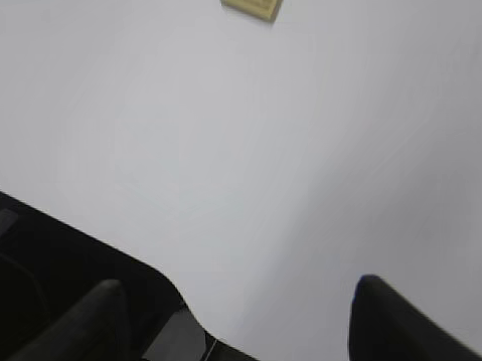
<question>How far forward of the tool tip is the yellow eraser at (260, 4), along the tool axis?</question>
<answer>0.210 m.</answer>
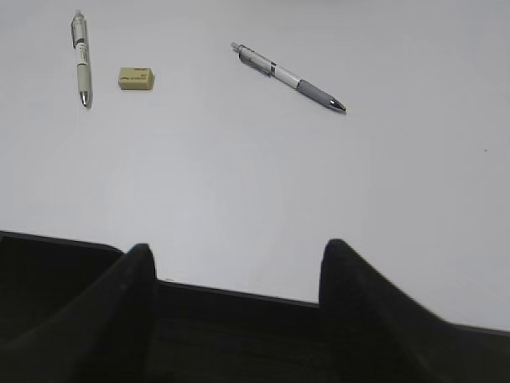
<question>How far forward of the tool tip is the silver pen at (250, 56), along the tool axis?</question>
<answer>0.354 m.</answer>
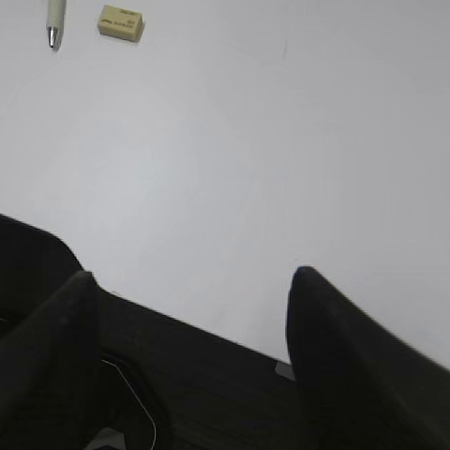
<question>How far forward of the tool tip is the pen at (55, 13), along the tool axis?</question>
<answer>0.314 m.</answer>
